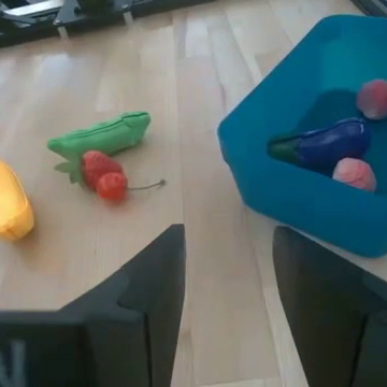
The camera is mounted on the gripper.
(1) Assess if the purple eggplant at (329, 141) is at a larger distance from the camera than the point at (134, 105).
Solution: no
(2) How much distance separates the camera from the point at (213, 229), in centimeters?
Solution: 26.1 centimeters
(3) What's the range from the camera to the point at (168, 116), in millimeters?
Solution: 363 millimeters
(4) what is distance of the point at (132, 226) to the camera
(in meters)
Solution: 0.277 meters
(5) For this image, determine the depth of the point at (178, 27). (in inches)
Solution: 19.9 inches
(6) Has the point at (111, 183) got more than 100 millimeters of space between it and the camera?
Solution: yes
